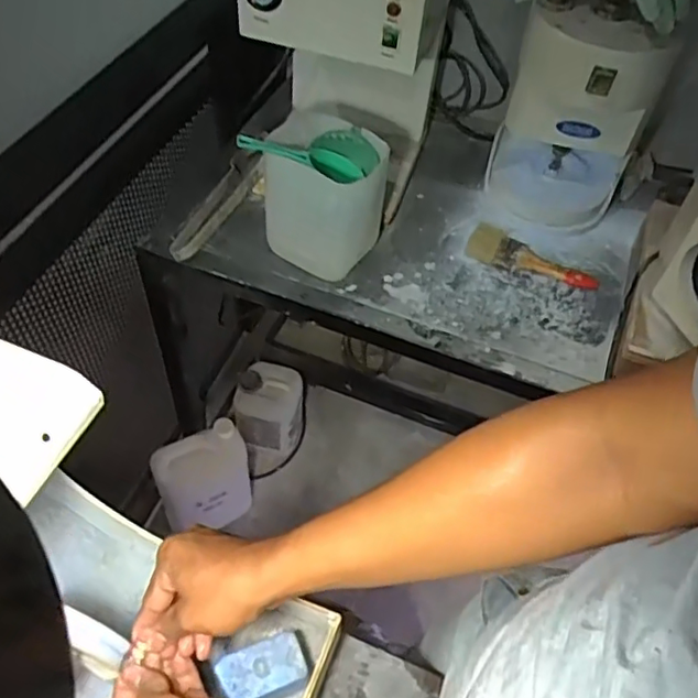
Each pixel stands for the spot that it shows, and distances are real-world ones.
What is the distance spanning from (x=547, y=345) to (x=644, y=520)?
55.9 centimetres

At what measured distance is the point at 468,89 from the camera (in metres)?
1.18

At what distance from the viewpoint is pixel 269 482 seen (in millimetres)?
1490

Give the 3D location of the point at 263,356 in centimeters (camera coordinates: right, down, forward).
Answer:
(-19.5, 1.6, 150.9)

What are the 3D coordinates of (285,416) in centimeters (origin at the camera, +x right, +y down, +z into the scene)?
(-13.8, 14.8, 144.1)

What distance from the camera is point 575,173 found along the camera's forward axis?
3.541 feet

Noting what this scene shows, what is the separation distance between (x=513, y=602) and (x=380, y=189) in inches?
22.44

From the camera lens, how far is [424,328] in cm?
91.4

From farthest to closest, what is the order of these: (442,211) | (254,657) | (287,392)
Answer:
(287,392) → (442,211) → (254,657)

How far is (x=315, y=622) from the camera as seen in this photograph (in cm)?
64.0

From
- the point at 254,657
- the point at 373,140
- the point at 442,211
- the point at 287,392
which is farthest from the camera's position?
the point at 287,392

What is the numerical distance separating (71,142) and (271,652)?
37.28 inches

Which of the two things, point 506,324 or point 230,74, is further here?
point 230,74

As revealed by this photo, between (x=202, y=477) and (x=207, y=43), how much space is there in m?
0.78

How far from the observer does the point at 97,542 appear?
0.67m

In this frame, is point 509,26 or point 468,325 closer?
point 468,325

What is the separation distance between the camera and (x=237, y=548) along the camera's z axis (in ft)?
1.59

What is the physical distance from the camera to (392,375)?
65.43 inches

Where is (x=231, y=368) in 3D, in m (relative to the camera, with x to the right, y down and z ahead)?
(-0.262, 0.043, 1.473)

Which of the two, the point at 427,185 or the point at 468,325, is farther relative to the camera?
the point at 427,185

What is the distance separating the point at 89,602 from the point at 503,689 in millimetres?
454

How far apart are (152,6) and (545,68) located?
0.60 metres

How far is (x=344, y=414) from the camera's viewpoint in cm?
162.7
